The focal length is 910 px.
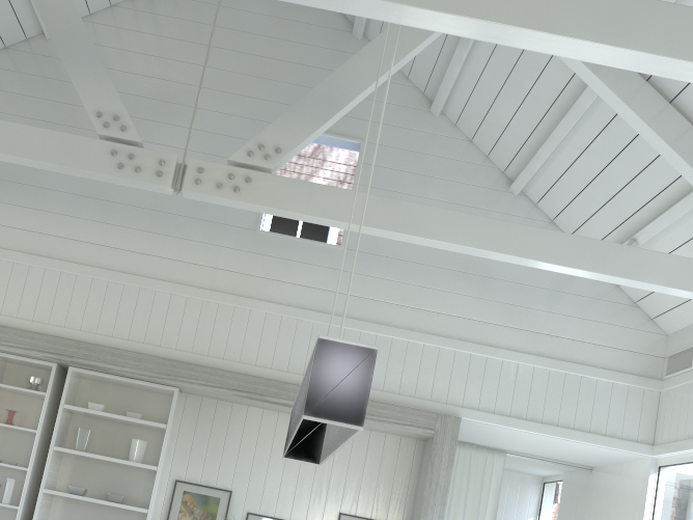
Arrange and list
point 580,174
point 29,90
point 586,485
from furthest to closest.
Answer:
point 586,485 → point 29,90 → point 580,174

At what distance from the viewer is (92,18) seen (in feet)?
27.2

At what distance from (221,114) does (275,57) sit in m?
0.71

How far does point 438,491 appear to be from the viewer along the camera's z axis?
24.1 ft

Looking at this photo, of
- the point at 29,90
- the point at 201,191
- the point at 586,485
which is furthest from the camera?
the point at 586,485

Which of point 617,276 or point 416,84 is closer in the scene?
point 617,276

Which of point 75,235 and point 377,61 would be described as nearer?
point 377,61

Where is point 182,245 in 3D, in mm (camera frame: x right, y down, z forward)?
(-1400, -125, 7796)

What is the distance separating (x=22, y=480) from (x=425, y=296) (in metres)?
3.80

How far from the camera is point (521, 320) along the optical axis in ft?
26.0

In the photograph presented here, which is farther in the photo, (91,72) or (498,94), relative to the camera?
(498,94)

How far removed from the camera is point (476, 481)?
8.80 meters

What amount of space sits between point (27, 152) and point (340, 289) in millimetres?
3121

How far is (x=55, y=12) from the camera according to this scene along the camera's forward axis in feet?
18.9

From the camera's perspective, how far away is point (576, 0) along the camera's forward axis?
343 cm

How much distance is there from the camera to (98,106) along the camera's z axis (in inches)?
221

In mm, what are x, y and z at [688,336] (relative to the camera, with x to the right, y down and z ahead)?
(2757, 633, 7600)

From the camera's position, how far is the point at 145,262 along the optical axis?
772 cm

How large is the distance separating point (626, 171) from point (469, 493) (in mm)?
3535

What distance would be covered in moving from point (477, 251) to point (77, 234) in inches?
146

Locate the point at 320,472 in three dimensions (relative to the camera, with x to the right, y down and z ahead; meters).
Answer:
(-0.22, 1.82, 7.72)

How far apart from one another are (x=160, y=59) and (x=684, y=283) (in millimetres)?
4866

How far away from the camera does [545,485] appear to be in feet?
34.8
